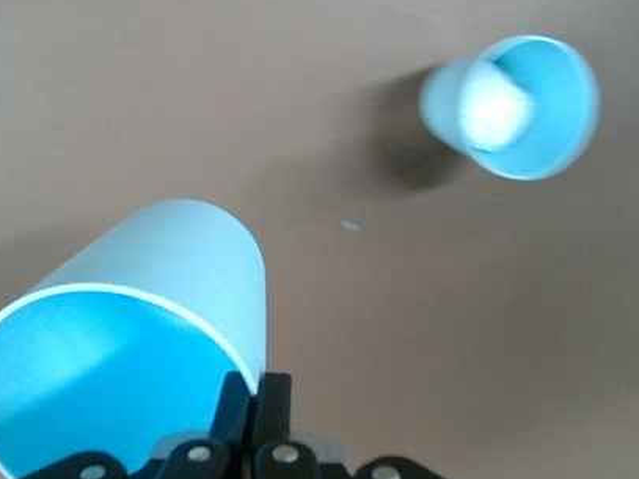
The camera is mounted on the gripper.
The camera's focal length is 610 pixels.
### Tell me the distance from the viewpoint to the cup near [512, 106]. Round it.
That's 0.38 m.

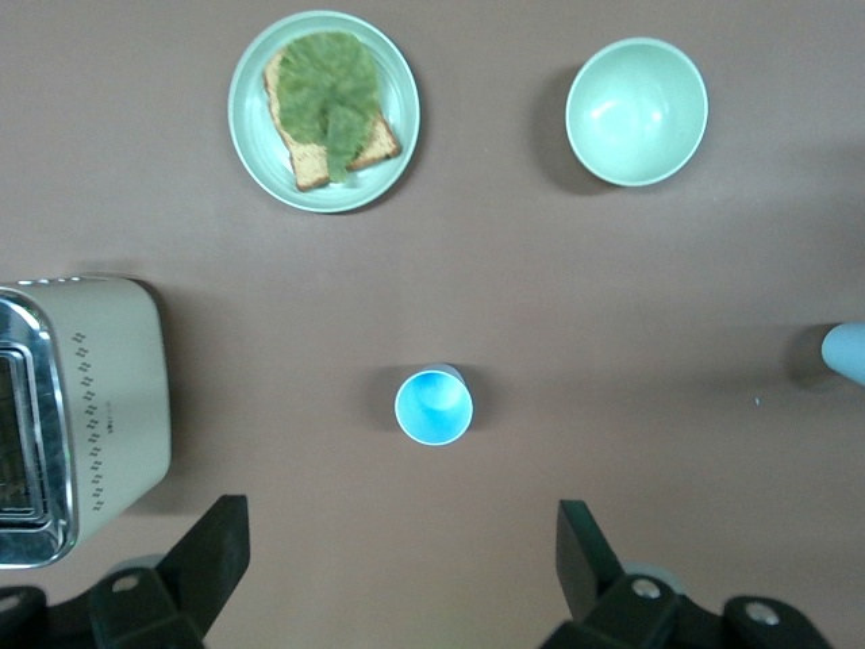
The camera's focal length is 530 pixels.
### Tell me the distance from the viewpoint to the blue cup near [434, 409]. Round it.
That's 0.59 m.

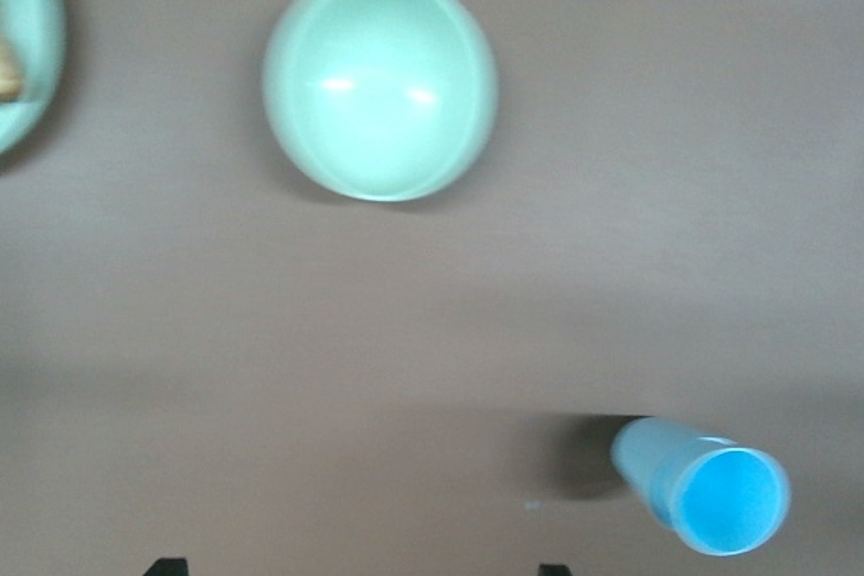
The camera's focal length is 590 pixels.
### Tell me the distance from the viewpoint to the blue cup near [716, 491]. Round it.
That's 0.41 m.

